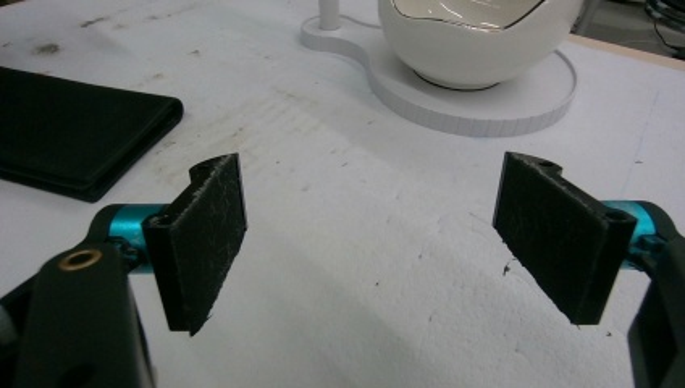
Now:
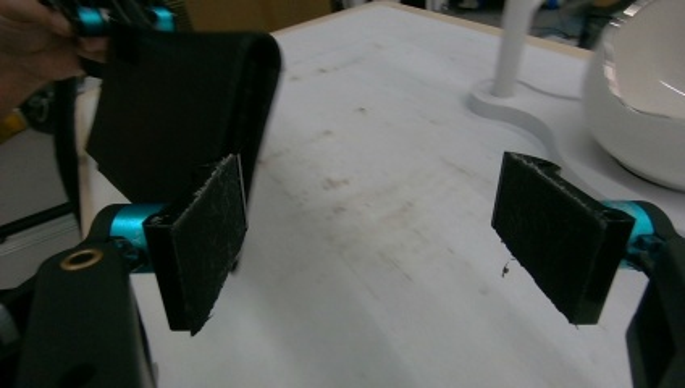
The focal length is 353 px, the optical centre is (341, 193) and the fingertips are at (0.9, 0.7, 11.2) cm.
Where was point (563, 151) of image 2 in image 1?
[374, 69]
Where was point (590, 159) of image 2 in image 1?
[395, 72]
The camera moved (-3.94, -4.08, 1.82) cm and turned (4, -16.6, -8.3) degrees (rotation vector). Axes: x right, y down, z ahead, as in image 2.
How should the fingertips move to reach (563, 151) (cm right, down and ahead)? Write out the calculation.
Match in image 1: (374, 69)
Lens distortion: small
With the camera's turn undone = (374, 69) rotated by (-4, 16.6, 8.3) degrees = (498, 102)
Shift in x = 498 - 563 = -65 px
Pixels from centre = 498 - 341 = 157 px
Depth = (focal length · move right - pixels from centre · move ahead) / shift = (353 · (-3.94) - 157 · 1.82) / (-65) = (-1390.82 - 285.74) / (-65) = -1676.56 / (-65) = 25.8 cm
Right of the camera = (x - centre x) · depth / focal length = (563 - 341) · 25.8 / 353 = 16.2 cm
Down from the camera = (y - centre y) · depth / focal length = (151 - 193) · 25.8 / 353 = -3.1 cm
Offset = (right, down, depth) - fingertips = (16.2, -3.1, 25.8) - (0.9, 0.7, 11.2) = (15.3, -3.8, 14.6) cm
Between the fingers? no
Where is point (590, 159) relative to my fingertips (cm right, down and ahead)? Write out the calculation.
Match in image 1: (395, 72)
Lens distortion: small
With the camera's turn undone = (395, 72) rotated by (-4, 16.6, 8.3) degrees = (522, 106)
Shift in x = 522 - 590 = -68 px
Pixels from centre = 522 - 341 = 181 px
Depth = (focal length · move right - pixels from centre · move ahead) / shift = (353 · (-3.94) - 181 · 1.82) / (-68) = (-1390.82 - 329.42) / (-68) = -1720.24 / (-68) = 25.3 cm
Right of the camera ≈ 18.0 cm
Down from the camera ≈ -2.5 cm
Offset = (right, down, depth) - fingertips = (18.0, -2.5, 25.3) - (0.9, 0.7, 11.2) = (17.1, -3.2, 14.1) cm
Between the fingers? no
